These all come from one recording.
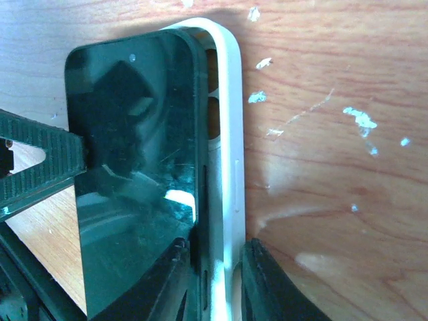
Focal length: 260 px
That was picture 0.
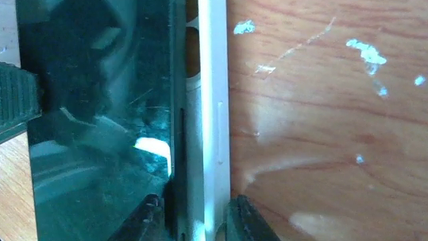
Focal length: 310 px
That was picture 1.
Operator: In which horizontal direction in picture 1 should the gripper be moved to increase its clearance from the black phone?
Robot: Right
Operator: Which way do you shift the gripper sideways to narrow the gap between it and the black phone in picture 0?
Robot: Left
